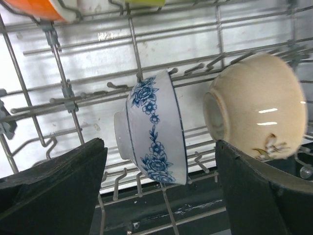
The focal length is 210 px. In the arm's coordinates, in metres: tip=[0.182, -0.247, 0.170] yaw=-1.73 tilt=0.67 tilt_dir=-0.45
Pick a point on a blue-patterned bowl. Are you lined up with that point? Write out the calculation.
Blue-patterned bowl: at (153, 128)
Spot straight below the gripper: (155, 135)
Gap right in the picture ≈ 0.000 m
Gap up in the picture ≈ 0.005 m
Picture right, in the arm's axes = (cos(yaw), sin(yaw)) = (cos(-1.73), sin(-1.73)) = (-0.159, -0.987)
Picture up, in the arm's axes = (-sin(yaw), cos(yaw)) = (0.987, -0.159)
Move = gap right × picture right + gap up × picture up = 0.000 × (-0.159, -0.987) + 0.005 × (0.987, -0.159) = (0.005, -0.001) m
Goal = tip + move = (0.182, -0.247) + (0.005, -0.001) = (0.187, -0.248) m
Distance to move = √(0.005² + (-0.001)²) = 0.005 m
Lined up (within 0.02 m)? 0.005 < 0.02, so yes
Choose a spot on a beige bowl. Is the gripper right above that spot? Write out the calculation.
Beige bowl: at (258, 105)
Spot straight below the gripper: (155, 135)
Gap right in the picture ≈ 0.094 m
Gap up in the picture ≈ 0.020 m
Picture right, in the arm's axes = (cos(yaw), sin(yaw)) = (cos(-1.73), sin(-1.73)) = (-0.159, -0.987)
Picture up, in the arm's axes = (-sin(yaw), cos(yaw)) = (0.987, -0.159)
Move = gap right × picture right + gap up × picture up = 0.094 × (-0.159, -0.987) + 0.020 × (0.987, -0.159) = (0.005, -0.096) m
Goal = tip + move = (0.182, -0.247) + (0.005, -0.096) = (0.187, -0.343) m
Distance to move = √(0.005² + (-0.096)²) = 0.096 m
Lined up (within 0.02 m)? 0.096 ≥ 0.02, so no
